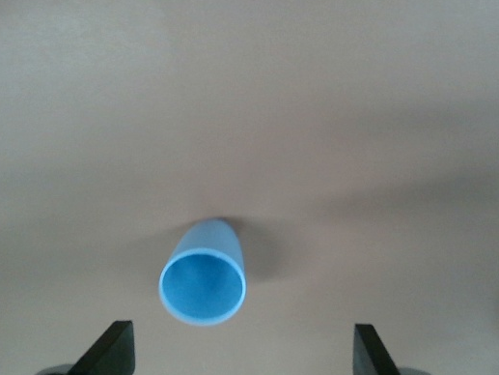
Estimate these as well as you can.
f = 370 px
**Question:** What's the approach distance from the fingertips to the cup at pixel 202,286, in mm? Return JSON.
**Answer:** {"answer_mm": 230}

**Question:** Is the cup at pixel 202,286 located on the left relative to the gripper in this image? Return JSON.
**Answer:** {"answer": true}

